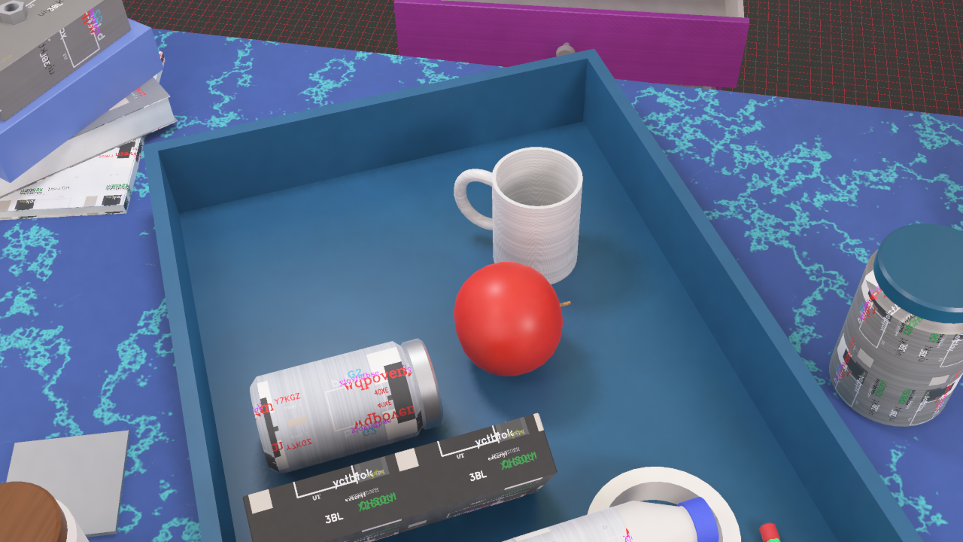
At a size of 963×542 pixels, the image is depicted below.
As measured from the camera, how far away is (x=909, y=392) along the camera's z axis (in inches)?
27.53

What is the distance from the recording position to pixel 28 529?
22.31 inches

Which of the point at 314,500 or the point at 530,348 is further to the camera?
the point at 530,348

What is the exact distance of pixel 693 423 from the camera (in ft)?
2.420

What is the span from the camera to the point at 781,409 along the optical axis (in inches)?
27.85

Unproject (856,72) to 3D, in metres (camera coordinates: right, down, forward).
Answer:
(0.776, -0.410, 2.120)

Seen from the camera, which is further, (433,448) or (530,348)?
(530,348)

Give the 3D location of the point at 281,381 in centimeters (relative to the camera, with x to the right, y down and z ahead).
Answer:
(-13.4, 7.4, 68.7)

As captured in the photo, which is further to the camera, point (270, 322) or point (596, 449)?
point (270, 322)

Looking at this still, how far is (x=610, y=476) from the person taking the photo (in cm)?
71.0

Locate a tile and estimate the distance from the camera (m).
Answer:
(78, 475), 0.718 m

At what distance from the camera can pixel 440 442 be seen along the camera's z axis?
62.3 cm

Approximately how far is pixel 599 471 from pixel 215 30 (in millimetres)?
1820

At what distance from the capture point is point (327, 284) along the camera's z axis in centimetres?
83.4

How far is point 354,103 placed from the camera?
876mm

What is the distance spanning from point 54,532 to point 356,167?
0.443 m

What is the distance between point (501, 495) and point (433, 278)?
23.5 centimetres

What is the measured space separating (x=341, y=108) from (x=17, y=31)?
10.92 inches

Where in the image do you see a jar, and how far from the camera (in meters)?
[904,328], 0.660 meters
